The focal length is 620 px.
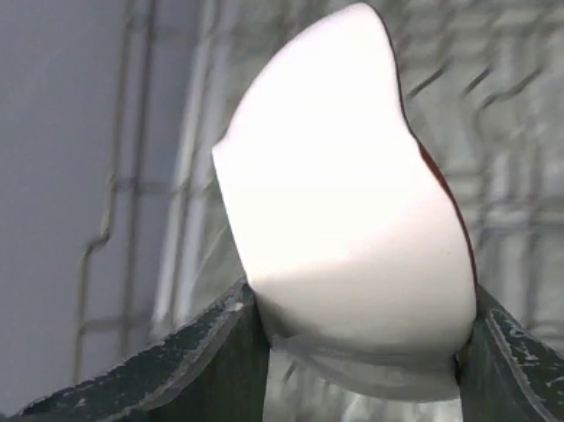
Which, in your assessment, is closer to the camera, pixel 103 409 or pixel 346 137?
pixel 103 409

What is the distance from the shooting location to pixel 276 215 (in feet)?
0.39

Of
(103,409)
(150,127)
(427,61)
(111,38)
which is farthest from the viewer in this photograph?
(150,127)

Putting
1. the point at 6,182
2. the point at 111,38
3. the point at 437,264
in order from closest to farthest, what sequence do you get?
the point at 437,264
the point at 6,182
the point at 111,38

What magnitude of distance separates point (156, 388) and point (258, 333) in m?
0.04

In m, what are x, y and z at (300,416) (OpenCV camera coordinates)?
(0.013, 0.132, 0.401)

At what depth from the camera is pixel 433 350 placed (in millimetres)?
116

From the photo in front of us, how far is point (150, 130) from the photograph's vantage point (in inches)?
19.16

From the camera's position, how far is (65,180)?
442mm

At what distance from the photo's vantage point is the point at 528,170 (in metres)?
0.33

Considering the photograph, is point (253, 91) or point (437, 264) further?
point (253, 91)

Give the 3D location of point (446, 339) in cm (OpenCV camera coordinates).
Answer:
(3.1, 2.4, 11.4)

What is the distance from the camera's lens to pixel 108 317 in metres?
0.48

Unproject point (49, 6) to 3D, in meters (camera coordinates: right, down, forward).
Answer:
(-0.140, -0.126, 0.417)

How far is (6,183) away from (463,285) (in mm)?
359

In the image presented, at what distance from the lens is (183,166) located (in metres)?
0.47

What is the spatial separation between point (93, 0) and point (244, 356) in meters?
0.39

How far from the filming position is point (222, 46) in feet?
1.50

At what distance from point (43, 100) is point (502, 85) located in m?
0.28

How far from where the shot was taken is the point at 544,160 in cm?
32.6

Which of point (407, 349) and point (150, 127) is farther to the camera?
point (150, 127)

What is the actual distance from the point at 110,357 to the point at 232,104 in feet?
0.69
